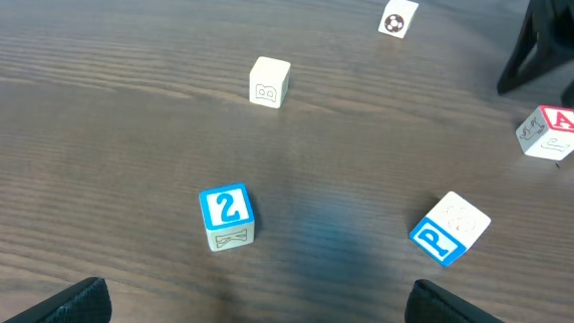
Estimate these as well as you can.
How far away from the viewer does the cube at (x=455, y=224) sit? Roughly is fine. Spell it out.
Eight inches.

